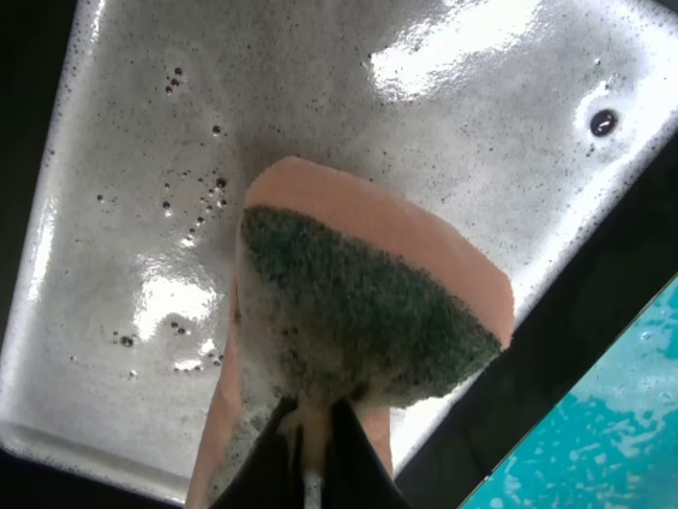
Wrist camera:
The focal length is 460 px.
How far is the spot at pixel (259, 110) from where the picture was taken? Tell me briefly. The camera is separated from the spot at pixel (259, 110) by 14.1 centimetres.
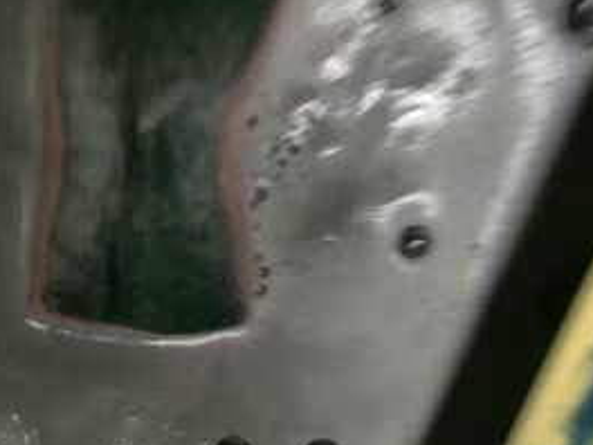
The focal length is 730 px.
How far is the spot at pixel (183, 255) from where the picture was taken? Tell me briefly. The camera is separated from the spot at pixel (183, 255) by 16.4 centimetres.
